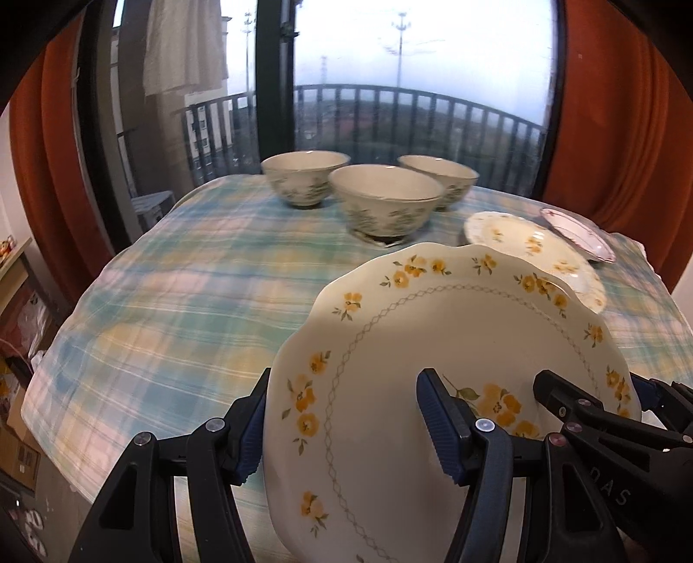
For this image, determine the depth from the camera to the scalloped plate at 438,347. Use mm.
135 mm.
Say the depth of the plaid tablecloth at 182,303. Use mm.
216 mm.
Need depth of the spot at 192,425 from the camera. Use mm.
140 mm.
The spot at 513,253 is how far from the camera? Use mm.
291 mm.
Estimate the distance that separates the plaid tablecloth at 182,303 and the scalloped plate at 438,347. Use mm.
221 mm.
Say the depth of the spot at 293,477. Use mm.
76 mm.
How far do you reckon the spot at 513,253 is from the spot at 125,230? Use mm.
1326 mm.
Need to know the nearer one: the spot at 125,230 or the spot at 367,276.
The spot at 367,276.
